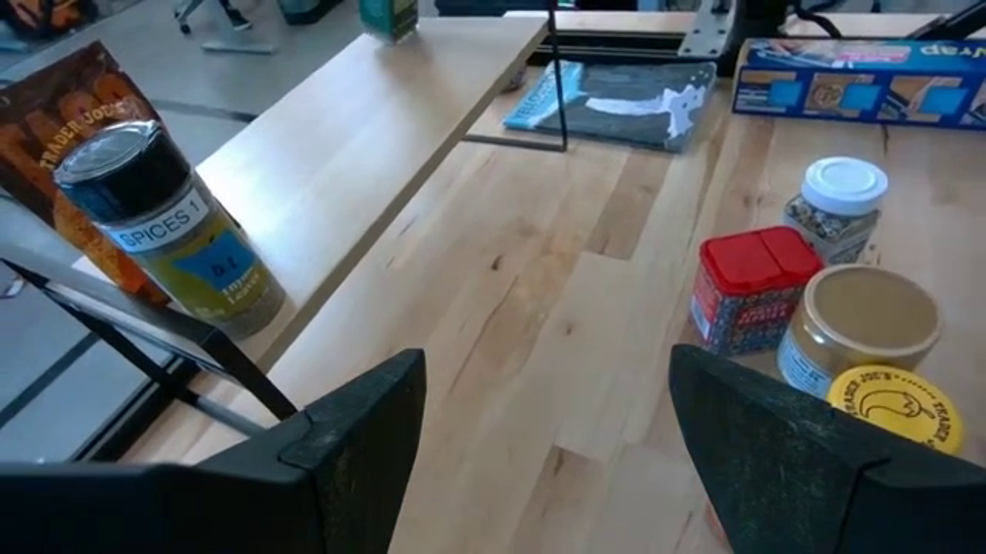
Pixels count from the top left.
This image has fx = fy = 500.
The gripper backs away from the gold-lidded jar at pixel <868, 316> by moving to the left.
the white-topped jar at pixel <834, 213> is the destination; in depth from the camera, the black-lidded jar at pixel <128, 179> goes farther
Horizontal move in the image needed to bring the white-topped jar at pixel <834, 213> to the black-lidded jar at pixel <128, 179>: left.
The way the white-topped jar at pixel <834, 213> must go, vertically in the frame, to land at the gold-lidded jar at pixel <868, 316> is down.
